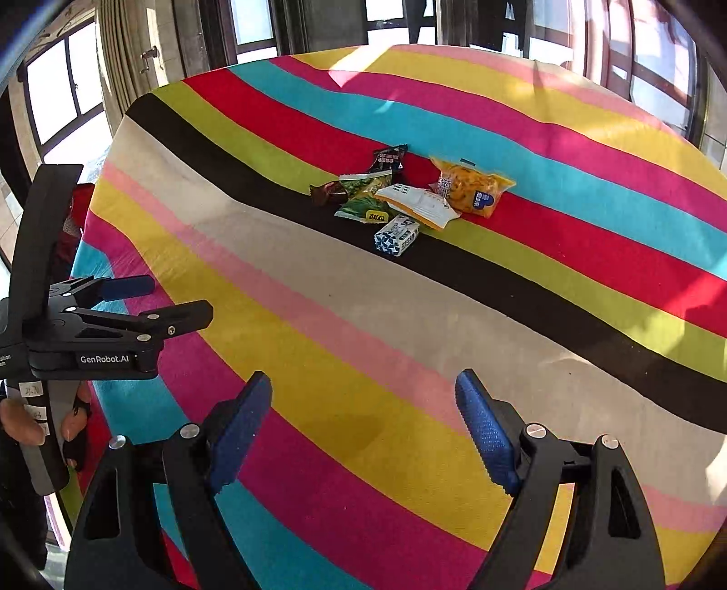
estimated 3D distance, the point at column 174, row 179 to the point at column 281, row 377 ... 29.9 cm
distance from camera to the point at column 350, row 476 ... 11.2 cm
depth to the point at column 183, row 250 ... 23.9 cm
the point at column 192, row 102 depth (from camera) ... 24.8 cm
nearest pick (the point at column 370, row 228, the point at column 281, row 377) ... the point at column 281, row 377
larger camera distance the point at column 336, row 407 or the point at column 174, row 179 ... the point at column 174, row 179
